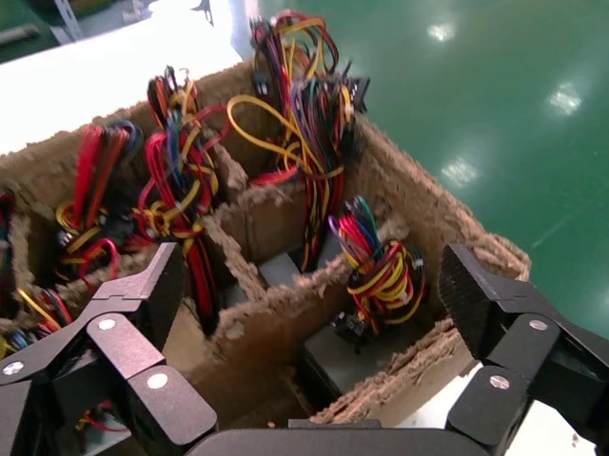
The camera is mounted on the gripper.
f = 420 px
From the viewpoint of this photo, the spot at pixel (313, 112) is 24.4 cm away.
From the viewpoint of this photo, the spot at pixel (2, 332) is 23.7 cm away.
From the viewpoint of this photo, the spot at pixel (51, 363) is 8.8 cm away.
From the viewpoint of this photo, the spot at pixel (306, 218) is 31.6 cm away.
From the viewpoint of this photo, the spot at pixel (190, 164) is 25.9 cm away.
From the viewpoint of this photo, the spot at pixel (186, 98) is 28.5 cm away.
